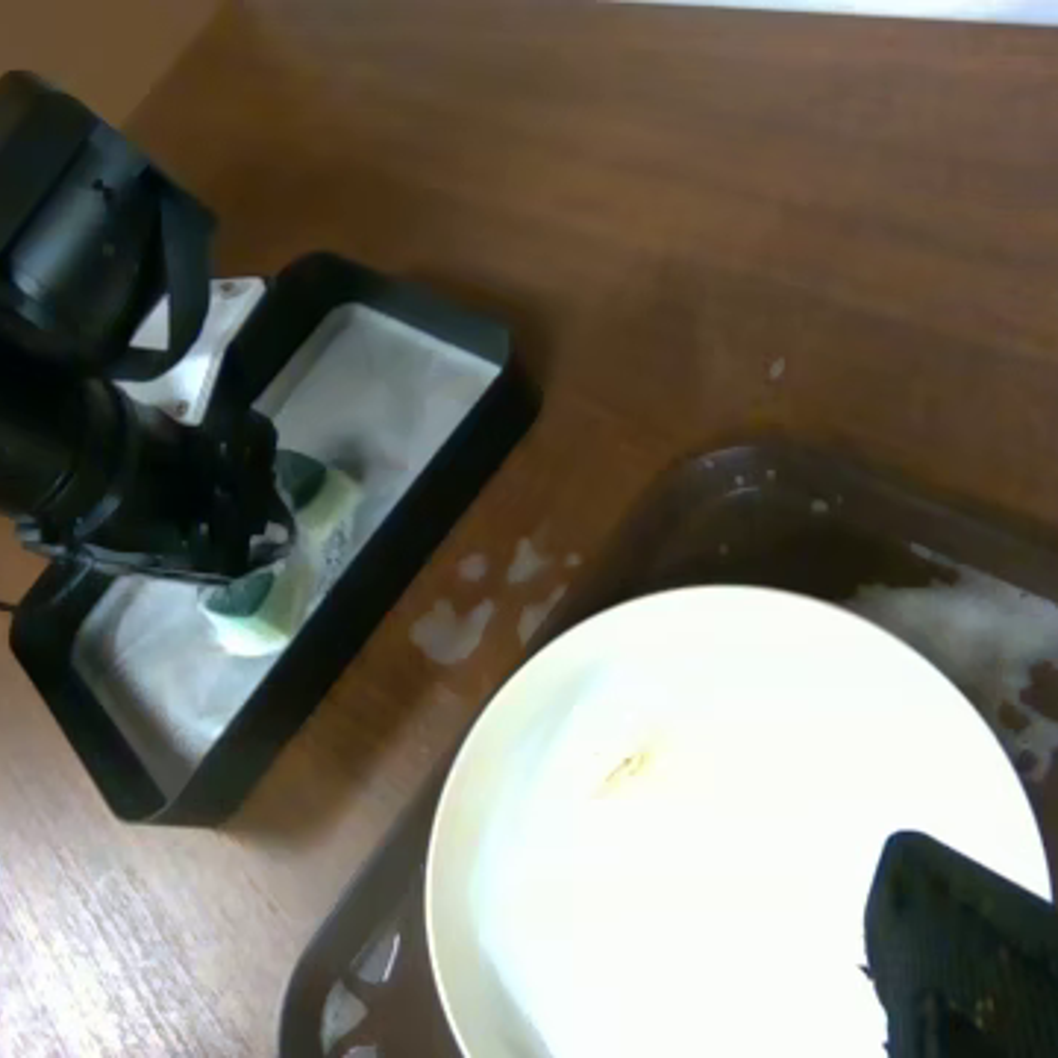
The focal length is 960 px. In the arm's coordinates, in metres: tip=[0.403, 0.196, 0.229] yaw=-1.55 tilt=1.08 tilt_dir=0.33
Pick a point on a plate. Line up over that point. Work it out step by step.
Plate: pixel (703, 759)
Where the gripper would land: (838, 1046)
Offset right in the image ≈ -0.024 m
Offset up in the image ≈ 0.088 m
Image right, in the arm's axes = (cos(yaw), sin(yaw)) = (cos(-1.55), sin(-1.55)) = (0.021, -1.000)
Image up, in the arm's axes = (-sin(yaw), cos(yaw)) = (1.000, 0.021)
Move = offset right × image right + offset up × image up = -0.024 × (0.021, -1.000) + 0.088 × (1.000, 0.021) = (0.087, 0.026) m
Goal = tip + move = (0.403, 0.196) + (0.087, 0.026) = (0.490, 0.222) m
Length of the move = √(0.087² + 0.026²) = 0.091 m
Already lined up (within 0.02 m)? 0.091 ≥ 0.02, so no
